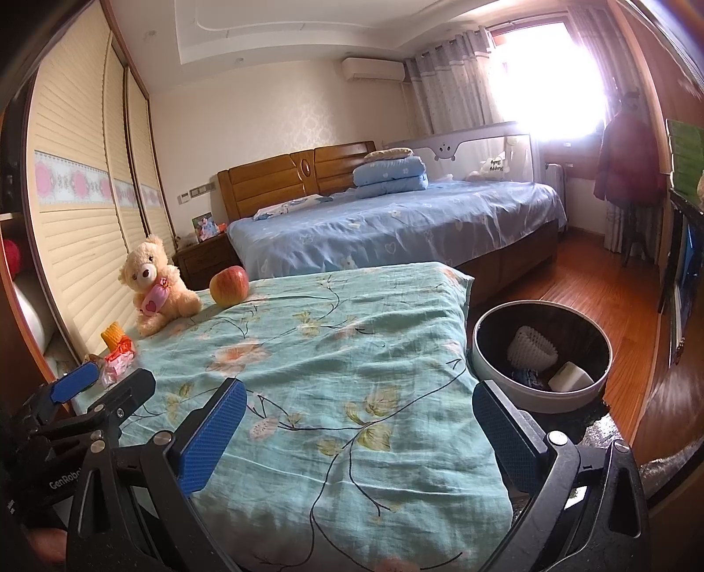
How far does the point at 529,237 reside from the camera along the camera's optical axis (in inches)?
47.10

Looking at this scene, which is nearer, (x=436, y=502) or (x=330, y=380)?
(x=436, y=502)

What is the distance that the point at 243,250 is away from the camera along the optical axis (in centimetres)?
117.0

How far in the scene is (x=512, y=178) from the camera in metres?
1.595

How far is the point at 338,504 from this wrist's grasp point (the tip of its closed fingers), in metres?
0.107

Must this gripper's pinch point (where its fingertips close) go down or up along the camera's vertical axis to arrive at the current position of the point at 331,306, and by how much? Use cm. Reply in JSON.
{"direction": "up", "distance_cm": 2.8}

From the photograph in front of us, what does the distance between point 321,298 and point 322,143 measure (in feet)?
8.964

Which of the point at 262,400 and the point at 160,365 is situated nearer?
the point at 262,400

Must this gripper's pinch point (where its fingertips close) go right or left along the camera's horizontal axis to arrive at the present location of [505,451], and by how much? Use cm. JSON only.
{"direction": "right", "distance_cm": 5.0}

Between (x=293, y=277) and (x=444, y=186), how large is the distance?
163.5 centimetres

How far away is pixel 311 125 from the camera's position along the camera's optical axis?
2.455 meters

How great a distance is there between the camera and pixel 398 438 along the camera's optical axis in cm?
19.5

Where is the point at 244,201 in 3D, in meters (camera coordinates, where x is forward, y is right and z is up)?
(2.324, -1.088, 0.965)

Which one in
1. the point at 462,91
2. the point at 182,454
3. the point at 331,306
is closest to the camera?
the point at 182,454

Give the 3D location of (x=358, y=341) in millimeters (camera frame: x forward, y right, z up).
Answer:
(339, 2, -50)

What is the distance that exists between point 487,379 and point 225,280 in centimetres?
49.8

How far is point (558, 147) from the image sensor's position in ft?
5.403

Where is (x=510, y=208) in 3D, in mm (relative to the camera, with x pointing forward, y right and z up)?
(1049, 700, 429)

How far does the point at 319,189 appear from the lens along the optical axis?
104.05 inches

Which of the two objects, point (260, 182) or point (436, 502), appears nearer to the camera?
point (436, 502)

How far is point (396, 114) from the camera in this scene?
2.832 meters

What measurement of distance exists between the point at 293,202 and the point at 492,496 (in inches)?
100.03

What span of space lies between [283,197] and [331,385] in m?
2.582

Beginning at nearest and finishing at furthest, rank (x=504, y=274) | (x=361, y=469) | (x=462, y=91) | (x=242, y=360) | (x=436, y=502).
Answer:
(x=436, y=502) < (x=361, y=469) < (x=242, y=360) < (x=504, y=274) < (x=462, y=91)

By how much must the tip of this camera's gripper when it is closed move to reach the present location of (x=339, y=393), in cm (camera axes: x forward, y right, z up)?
(13.4, -1.9, -5.6)

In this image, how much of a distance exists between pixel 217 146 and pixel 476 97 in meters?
2.689

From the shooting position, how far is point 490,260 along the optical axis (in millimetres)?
1064
